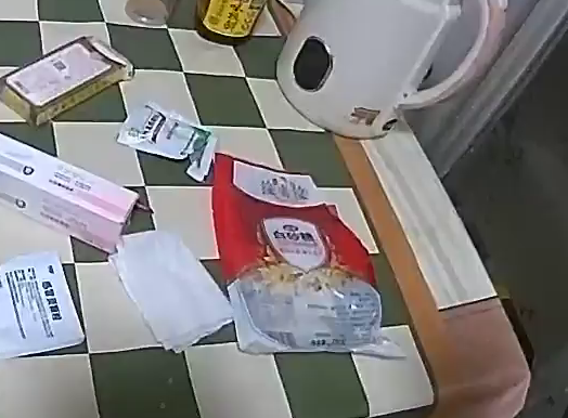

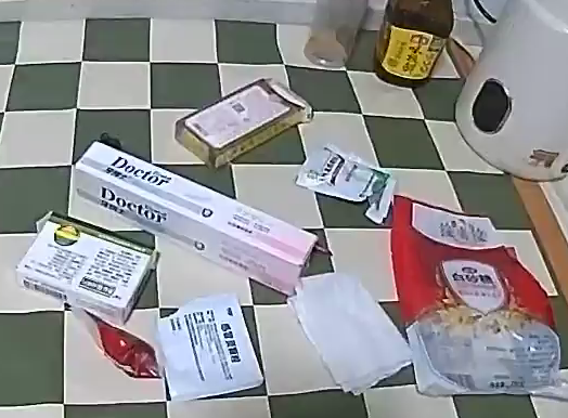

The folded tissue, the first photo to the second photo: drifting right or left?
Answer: right
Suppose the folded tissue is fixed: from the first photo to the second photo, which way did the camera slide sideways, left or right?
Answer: left
